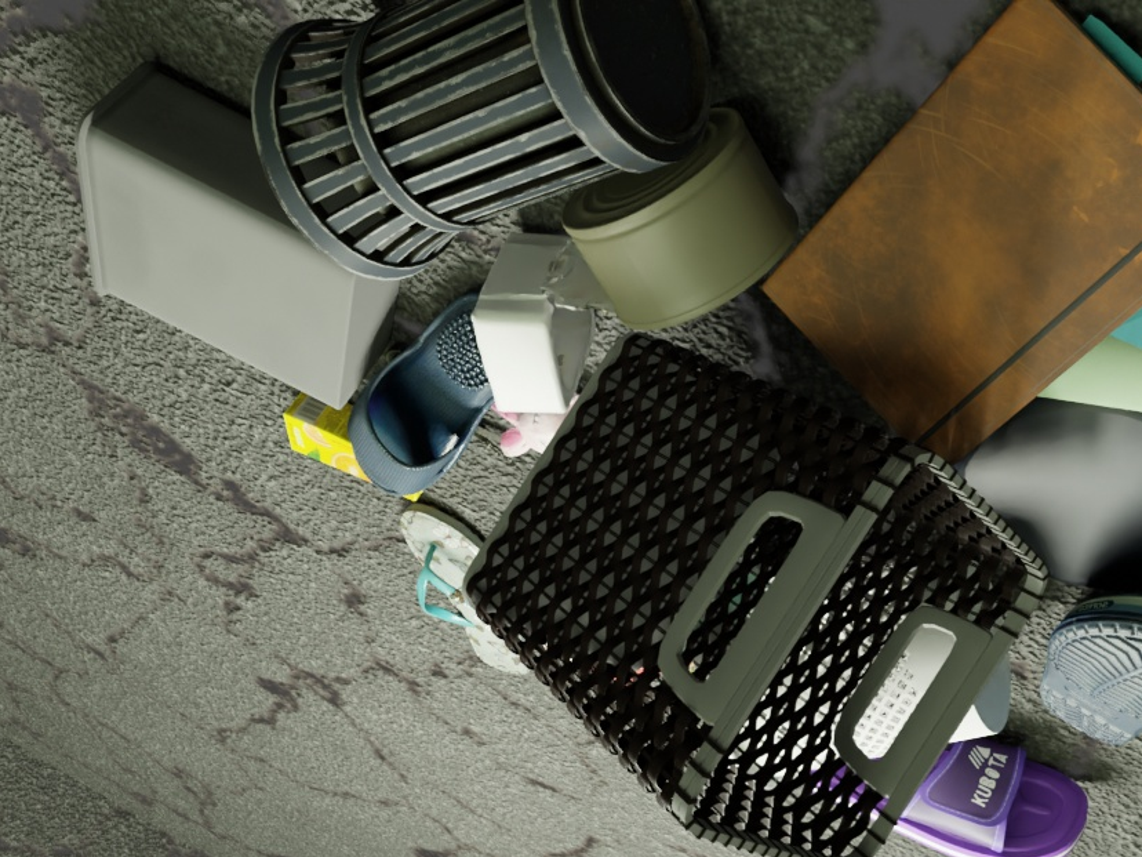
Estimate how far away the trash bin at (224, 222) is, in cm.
98.0
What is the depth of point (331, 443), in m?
1.154
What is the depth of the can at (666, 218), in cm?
77.0
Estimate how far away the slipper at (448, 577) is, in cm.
131.7
